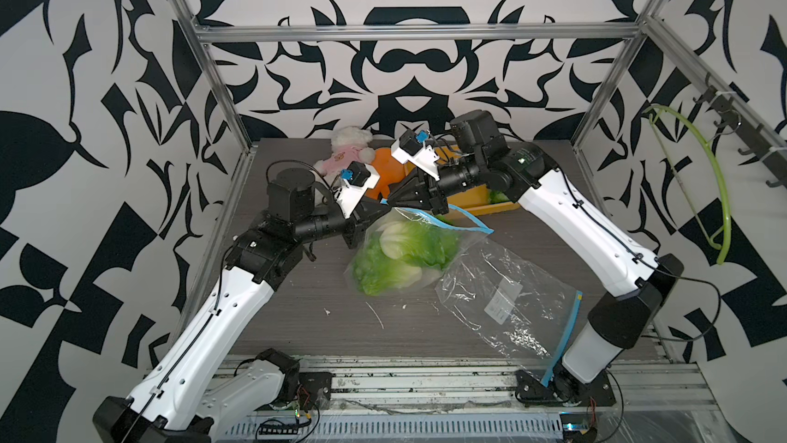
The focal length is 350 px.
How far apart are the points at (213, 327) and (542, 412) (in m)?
0.677
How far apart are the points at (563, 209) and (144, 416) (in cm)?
55.0
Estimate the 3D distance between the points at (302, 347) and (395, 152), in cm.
54.4
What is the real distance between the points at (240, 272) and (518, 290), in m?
0.688
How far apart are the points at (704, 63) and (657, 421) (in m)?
0.770
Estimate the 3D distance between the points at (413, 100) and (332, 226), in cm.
68.7
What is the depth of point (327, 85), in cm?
110.3
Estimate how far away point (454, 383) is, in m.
0.766
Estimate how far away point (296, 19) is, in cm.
93.6
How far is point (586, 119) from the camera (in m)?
1.189
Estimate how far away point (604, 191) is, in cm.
115.9
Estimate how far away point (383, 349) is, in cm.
80.9
